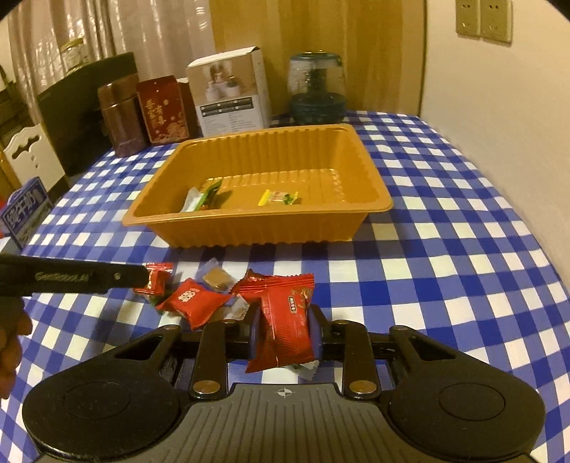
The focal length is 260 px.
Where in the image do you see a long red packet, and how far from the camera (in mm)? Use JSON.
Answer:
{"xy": [285, 321], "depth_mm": 133}

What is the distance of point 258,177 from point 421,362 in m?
0.37

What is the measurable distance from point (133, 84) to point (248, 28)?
0.29m

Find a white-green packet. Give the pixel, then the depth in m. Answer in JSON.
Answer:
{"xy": [196, 197], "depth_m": 0.331}

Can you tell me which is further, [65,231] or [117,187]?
[117,187]

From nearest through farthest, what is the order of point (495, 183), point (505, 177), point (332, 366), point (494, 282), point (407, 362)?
point (407, 362)
point (332, 366)
point (494, 282)
point (505, 177)
point (495, 183)

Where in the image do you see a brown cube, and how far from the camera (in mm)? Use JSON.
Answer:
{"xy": [216, 278], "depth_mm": 249}

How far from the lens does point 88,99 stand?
0.60 metres

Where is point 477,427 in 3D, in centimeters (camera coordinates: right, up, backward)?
(4.1, -3.8, -3.5)

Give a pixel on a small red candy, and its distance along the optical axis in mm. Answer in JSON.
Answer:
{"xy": [157, 281], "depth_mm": 233}

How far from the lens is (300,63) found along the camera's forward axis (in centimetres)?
42.5

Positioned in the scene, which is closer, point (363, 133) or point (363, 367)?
point (363, 367)

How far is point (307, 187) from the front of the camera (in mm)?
363

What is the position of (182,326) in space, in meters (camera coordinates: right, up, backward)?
(-0.093, -0.073, -0.223)

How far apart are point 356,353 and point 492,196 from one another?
0.40 meters

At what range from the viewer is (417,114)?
58.4cm

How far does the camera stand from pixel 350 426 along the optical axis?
0.145 feet

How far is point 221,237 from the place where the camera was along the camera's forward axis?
0.28m

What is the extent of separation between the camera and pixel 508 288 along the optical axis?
0.685ft

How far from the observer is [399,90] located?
0.54 m

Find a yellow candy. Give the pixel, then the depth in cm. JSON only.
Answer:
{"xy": [278, 198], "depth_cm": 32.7}

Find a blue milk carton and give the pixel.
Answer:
(25, 210)

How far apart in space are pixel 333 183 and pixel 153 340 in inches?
13.08
